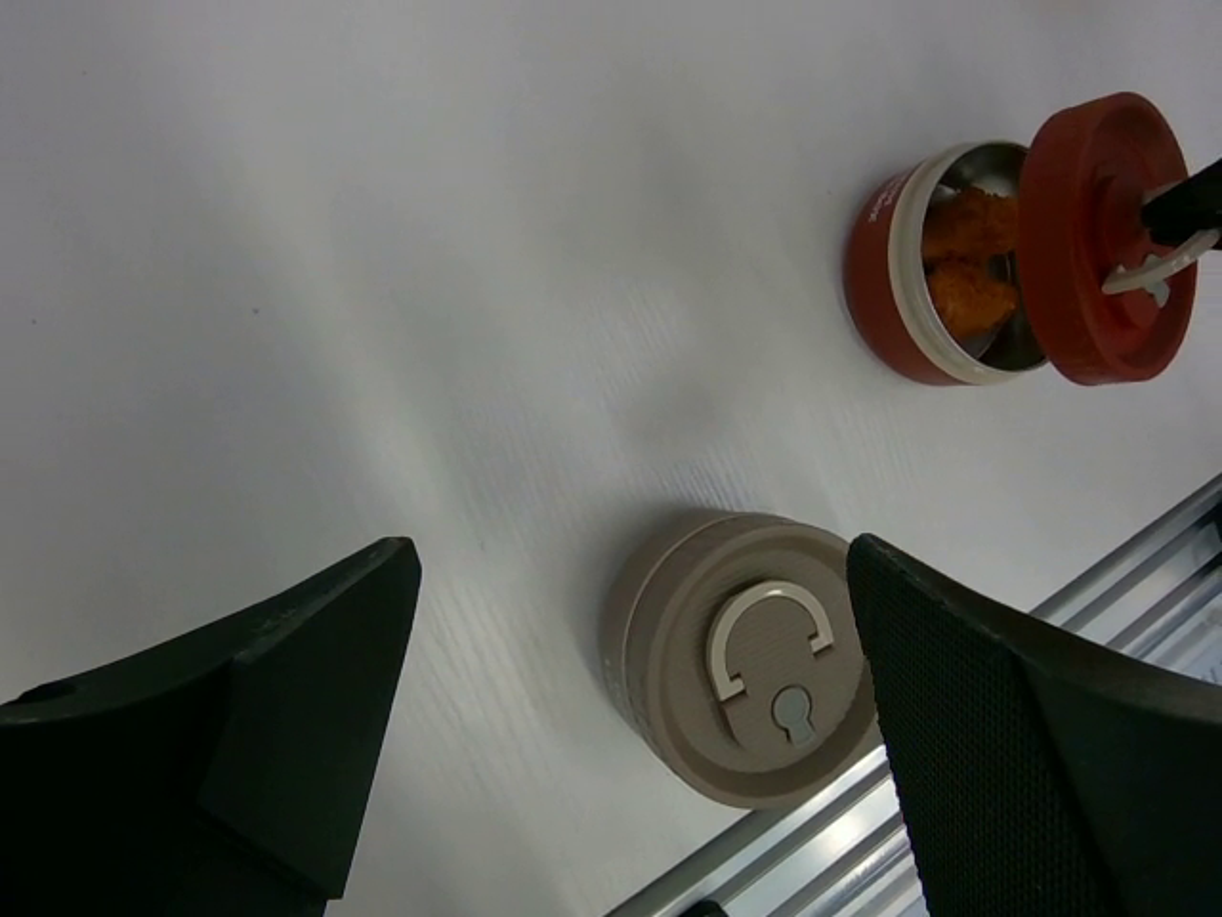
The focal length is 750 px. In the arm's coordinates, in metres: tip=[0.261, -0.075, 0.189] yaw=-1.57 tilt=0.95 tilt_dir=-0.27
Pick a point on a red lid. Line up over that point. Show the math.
Red lid: pixel (1100, 153)
Going straight down, the gripper lands at: (483, 517)
Offset right in the picture ≈ 0.217 m
Offset up in the picture ≈ 0.141 m
Picture right, in the arm's axes = (cos(yaw), sin(yaw)) = (cos(-1.57), sin(-1.57)) = (0.001, -1.000)
Picture up, in the arm's axes = (-sin(yaw), cos(yaw)) = (1.000, 0.001)
Move = offset right × picture right + offset up × picture up = 0.217 × (0.001, -1.000) + 0.141 × (1.000, 0.001) = (0.141, -0.217) m
Goal = tip + move = (0.261, -0.075) + (0.141, -0.217) = (0.402, -0.292) m
Distance to move = √(0.141² + (-0.217)²) = 0.259 m
Lined up already (within 0.02 m)? 0.259 ≥ 0.02, so no
